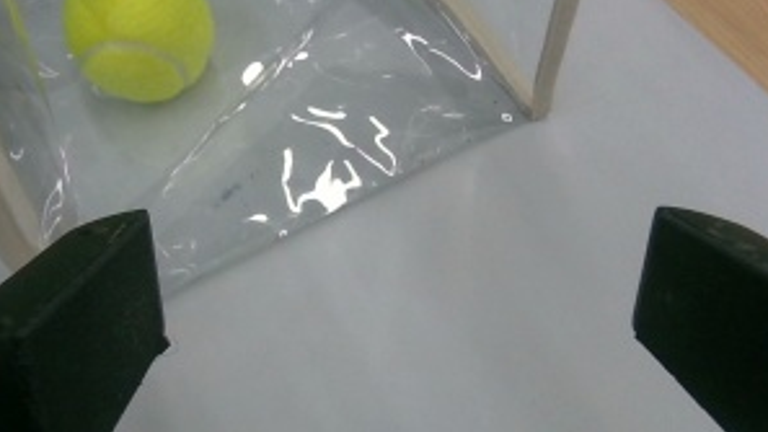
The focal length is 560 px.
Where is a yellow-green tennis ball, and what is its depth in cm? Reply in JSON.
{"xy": [135, 24], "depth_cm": 23.6}
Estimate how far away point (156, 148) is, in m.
0.275
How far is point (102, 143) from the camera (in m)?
0.277
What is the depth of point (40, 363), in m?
0.065
